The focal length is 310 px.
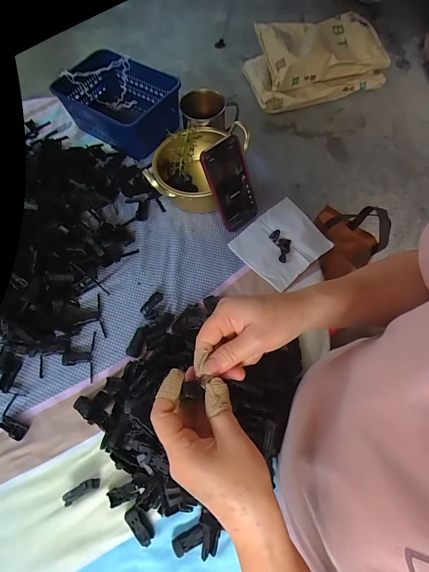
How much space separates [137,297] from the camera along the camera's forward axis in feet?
1.85

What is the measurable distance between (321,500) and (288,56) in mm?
2306

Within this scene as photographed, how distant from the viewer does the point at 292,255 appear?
0.58 metres

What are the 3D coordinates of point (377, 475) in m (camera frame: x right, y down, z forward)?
(0.094, 0.109, 0.181)

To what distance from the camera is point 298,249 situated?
588 mm

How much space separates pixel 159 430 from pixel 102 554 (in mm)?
323

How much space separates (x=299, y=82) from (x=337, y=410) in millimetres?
2208

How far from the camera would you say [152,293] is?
0.57 metres

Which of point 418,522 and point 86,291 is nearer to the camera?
point 418,522

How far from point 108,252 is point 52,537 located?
428 mm

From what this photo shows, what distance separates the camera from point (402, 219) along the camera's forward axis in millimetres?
1570

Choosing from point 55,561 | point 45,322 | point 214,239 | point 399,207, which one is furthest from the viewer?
point 399,207

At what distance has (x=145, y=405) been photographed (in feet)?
1.36

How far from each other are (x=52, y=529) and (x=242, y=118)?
1.81m

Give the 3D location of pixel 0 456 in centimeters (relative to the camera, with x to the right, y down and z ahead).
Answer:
(-32.0, 25.5, 47.0)

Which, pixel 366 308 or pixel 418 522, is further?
pixel 366 308

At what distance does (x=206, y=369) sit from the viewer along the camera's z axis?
0.874 ft

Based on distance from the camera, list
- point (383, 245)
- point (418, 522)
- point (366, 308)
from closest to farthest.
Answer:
point (418, 522) < point (366, 308) < point (383, 245)

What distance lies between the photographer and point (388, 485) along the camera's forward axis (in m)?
0.17

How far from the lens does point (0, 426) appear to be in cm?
47.7

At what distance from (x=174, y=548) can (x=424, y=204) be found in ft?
5.84

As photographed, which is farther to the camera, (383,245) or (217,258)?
(383,245)

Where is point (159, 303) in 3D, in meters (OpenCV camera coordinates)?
(-0.096, 0.030, 0.551)
